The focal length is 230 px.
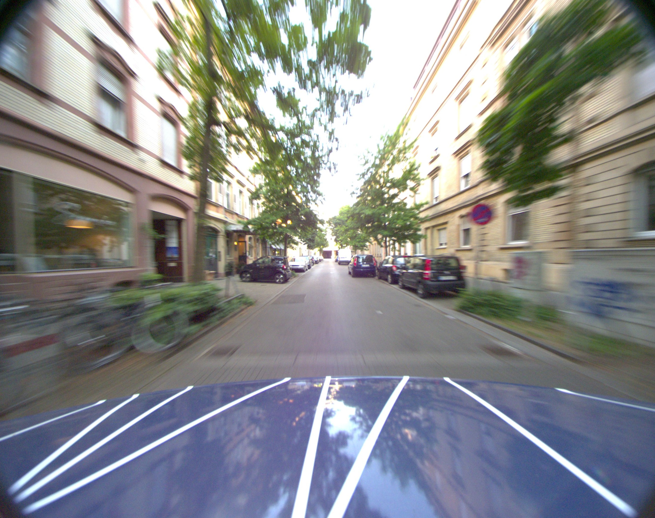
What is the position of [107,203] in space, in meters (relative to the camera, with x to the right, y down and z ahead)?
(-7.46, -1.94, 7.73)

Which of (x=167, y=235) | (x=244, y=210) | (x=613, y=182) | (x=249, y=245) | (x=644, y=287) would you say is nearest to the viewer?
(x=644, y=287)

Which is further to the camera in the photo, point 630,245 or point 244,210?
point 244,210

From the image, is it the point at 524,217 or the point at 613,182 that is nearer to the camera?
the point at 613,182

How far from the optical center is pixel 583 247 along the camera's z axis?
7.07m

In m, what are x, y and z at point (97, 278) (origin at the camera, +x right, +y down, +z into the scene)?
(-6.92, 0.50, 6.89)

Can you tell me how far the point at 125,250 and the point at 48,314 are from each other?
6.19 metres

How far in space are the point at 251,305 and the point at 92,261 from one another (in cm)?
623

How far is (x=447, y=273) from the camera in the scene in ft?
24.9

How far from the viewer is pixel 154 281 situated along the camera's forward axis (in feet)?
27.6

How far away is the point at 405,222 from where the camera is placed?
47.6 ft

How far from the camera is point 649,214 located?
23.2 feet

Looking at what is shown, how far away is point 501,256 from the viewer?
1059 centimetres

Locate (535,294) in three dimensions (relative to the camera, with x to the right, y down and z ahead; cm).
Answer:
(509, 82, 567)

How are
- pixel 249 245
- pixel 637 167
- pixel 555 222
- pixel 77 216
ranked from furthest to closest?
pixel 249 245
pixel 77 216
pixel 555 222
pixel 637 167

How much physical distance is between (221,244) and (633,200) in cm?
1716

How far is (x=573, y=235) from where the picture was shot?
7.47 meters

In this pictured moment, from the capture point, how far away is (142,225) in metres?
8.61

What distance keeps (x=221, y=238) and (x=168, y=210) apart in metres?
4.30

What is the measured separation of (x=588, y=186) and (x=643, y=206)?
125 centimetres

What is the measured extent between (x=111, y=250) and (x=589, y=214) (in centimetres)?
1604

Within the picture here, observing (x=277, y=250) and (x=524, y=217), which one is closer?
(x=524, y=217)

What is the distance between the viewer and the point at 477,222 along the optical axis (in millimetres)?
5957
